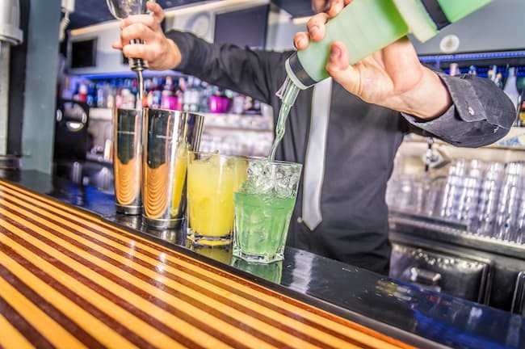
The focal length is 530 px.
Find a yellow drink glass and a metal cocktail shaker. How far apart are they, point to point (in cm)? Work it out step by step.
Yellow drink glass: pixel (212, 195), depth ≈ 66.2 cm
Metal cocktail shaker: pixel (167, 164), depth ≈ 71.7 cm
Offset in the image plane ≈ 7.8 cm
Depth offset = 71.7 - 66.2 = 5.5 cm
Total distance = √(offset in the image plane² + depth offset²) = √(7.8² + 5.5²) = 9.5 cm
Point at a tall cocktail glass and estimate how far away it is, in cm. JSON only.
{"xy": [265, 209], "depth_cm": 62.2}
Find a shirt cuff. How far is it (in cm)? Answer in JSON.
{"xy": [455, 111], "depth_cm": 74.9}
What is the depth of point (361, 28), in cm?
57.1
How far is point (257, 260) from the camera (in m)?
0.626
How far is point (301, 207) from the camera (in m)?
1.071
